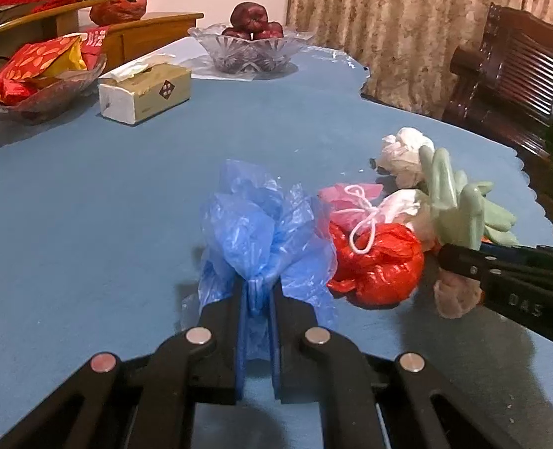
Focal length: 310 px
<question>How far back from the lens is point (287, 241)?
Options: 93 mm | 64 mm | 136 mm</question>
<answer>136 mm</answer>
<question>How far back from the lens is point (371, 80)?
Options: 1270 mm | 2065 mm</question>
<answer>2065 mm</answer>
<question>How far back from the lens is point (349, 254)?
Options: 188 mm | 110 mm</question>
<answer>188 mm</answer>
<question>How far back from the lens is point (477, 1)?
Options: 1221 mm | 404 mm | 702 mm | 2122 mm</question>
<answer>1221 mm</answer>
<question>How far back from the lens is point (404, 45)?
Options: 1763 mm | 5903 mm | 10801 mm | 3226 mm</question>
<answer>1763 mm</answer>
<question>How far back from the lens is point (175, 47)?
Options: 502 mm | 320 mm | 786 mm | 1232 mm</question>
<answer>786 mm</answer>
